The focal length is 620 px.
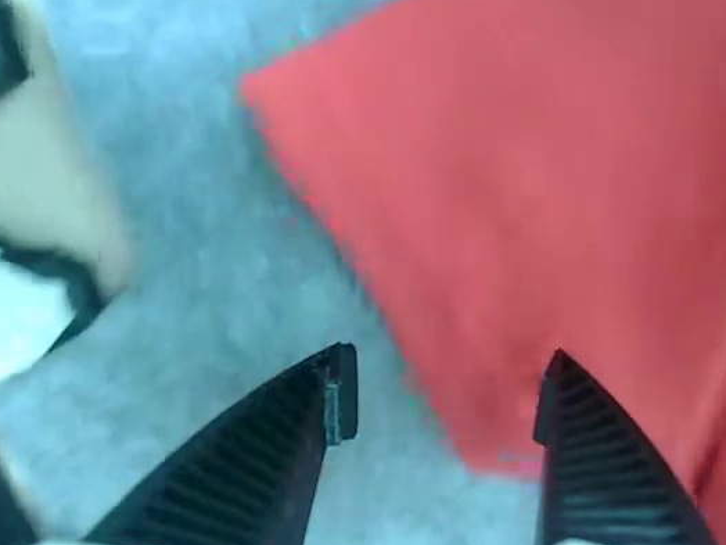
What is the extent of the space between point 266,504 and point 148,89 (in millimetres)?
75

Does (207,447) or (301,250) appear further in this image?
(301,250)

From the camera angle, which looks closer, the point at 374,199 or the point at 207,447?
the point at 207,447

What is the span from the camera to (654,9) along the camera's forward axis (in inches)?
3.86

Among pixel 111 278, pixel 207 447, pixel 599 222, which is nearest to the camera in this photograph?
pixel 207 447

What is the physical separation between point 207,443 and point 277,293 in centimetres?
4.5

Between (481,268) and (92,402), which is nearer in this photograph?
(481,268)

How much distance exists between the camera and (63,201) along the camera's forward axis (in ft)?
0.442

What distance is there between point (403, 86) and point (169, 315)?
0.076 metres

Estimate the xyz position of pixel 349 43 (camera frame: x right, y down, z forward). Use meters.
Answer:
(-0.002, -0.039, 0.107)

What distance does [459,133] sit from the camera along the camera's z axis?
113 mm

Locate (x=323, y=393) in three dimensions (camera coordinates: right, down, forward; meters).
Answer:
(-0.007, 0.023, 0.118)

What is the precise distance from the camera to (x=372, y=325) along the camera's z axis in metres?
0.140

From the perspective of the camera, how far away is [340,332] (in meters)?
0.143

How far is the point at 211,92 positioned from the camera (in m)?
0.115

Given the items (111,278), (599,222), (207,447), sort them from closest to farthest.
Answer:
(207,447) → (599,222) → (111,278)

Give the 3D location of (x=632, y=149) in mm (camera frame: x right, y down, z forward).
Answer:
(49, -22, 111)

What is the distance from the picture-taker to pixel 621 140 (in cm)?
11.1

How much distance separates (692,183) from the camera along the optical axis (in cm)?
11.3

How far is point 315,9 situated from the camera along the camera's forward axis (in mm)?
104

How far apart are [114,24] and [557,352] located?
0.108 m

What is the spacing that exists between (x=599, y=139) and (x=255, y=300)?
79 mm
